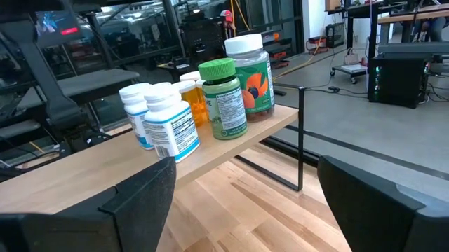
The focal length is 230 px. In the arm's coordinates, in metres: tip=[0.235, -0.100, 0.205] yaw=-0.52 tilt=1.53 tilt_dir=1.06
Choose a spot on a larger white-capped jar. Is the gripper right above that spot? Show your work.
Larger white-capped jar: at (250, 75)
Spot straight below the gripper: below the picture
Offset right in the picture: about 0.018 m
Offset up in the picture: about 0.212 m
Picture right, in the arm's axes = (cos(yaw), sin(yaw)) = (cos(-0.52), sin(-0.52)) = (0.868, -0.497)
Picture up, in the arm's axes = (-sin(yaw), cos(yaw)) = (0.497, 0.868)
Move = offset right * picture right + offset up * picture up = 0.018 * (0.868, -0.497) + 0.212 * (0.497, 0.868) = (0.121, 0.175) m
New position = tip + move = (0.235, -0.100) + (0.121, 0.175) = (0.356, 0.075) m
Distance to move = sqrt(0.121^2 + 0.175^2) = 0.213 m
Lined up (within 0.02 m)? 0.213 >= 0.02, so no
